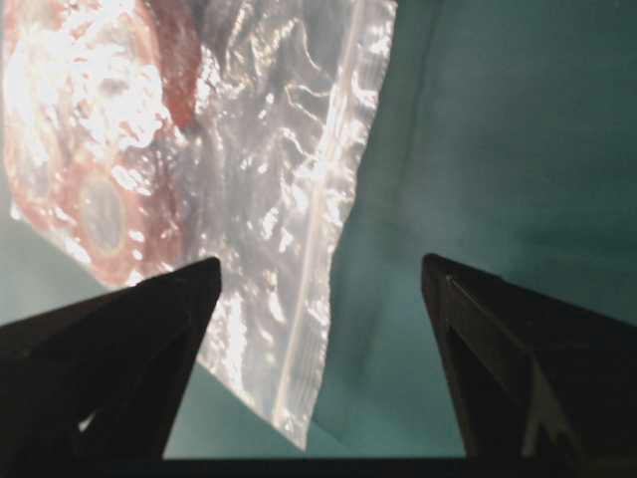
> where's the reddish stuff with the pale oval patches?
in the plastic bag
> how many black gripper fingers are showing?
two gripper fingers
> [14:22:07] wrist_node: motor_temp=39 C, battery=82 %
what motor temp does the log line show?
the log shows a motor temp of 39 c.
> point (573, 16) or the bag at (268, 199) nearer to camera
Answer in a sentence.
Point (573, 16) is nearer the lens.
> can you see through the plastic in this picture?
yes, the plastic is clear.
